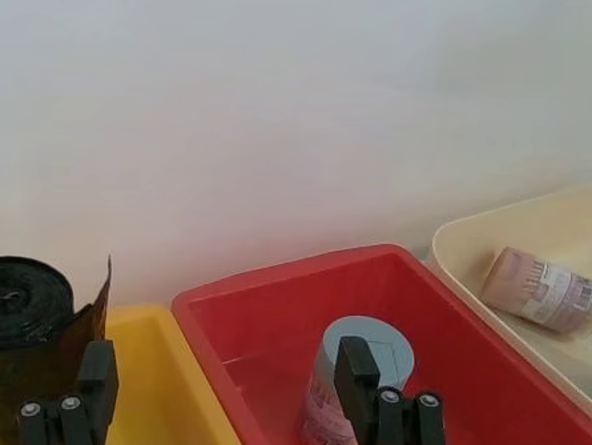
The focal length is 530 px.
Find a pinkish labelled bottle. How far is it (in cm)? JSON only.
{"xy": [547, 291], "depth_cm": 42.6}
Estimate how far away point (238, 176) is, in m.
0.339
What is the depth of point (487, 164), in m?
0.442
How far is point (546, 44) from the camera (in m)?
0.383
